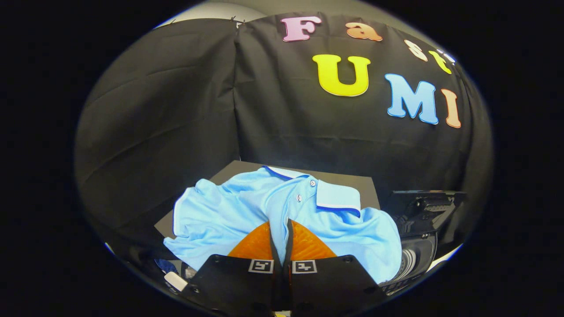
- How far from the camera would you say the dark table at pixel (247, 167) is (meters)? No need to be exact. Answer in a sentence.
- From the viewpoint of this photo, the dark table at pixel (247, 167) is 0.38 meters away.
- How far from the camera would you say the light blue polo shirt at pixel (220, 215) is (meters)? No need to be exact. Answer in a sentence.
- From the viewpoint of this photo, the light blue polo shirt at pixel (220, 215) is 0.20 meters away.
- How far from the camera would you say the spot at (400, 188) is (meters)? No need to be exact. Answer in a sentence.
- From the viewpoint of this photo, the spot at (400, 188) is 0.71 meters away.
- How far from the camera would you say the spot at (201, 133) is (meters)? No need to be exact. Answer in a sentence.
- From the viewpoint of this photo, the spot at (201, 133) is 0.62 meters away.
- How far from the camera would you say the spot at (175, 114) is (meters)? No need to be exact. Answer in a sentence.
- From the viewpoint of this photo, the spot at (175, 114) is 0.49 meters away.
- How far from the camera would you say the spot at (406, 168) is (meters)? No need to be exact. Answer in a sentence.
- From the viewpoint of this photo, the spot at (406, 168) is 0.65 meters away.
